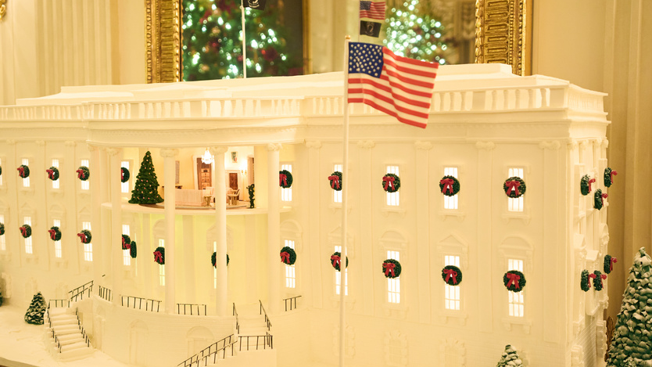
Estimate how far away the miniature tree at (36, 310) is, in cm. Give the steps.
Edge pixels: (39, 291), (33, 324)
Real size ≈ 8.3 cm
Size in pixels = sqrt((39 - 33)^2 + (324 - 291)^2) = 34 px
Focal length ≈ 780 px
Depth = focal length * real size / size in pixels = 780 * 8.3 / 34 = 190.4 cm
